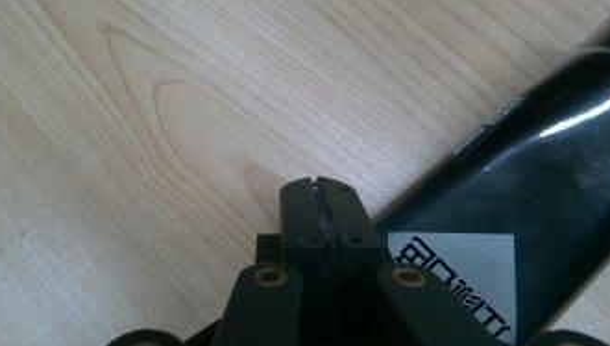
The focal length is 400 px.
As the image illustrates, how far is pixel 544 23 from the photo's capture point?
138mm

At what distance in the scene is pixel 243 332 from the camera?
0.184ft

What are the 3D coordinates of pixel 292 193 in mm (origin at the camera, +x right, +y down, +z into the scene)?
(-3, 5, 96)

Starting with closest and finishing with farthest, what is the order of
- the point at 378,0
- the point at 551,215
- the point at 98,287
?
the point at 551,215
the point at 98,287
the point at 378,0

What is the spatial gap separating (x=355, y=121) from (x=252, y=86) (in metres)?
0.036

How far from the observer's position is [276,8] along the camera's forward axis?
0.139m

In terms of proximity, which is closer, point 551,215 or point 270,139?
point 551,215

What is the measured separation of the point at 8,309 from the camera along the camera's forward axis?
0.383 ft

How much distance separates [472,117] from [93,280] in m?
0.129

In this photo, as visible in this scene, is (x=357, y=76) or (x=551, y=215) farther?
(x=357, y=76)

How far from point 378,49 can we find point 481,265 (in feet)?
0.250

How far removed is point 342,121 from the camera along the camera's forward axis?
0.130 metres

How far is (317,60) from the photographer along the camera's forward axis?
0.135m

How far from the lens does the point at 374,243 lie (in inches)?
3.01

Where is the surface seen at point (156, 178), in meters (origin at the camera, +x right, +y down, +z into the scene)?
(-0.048, 0.002, 0.126)

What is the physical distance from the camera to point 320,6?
0.458 ft

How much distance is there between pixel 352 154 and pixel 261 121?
0.101ft
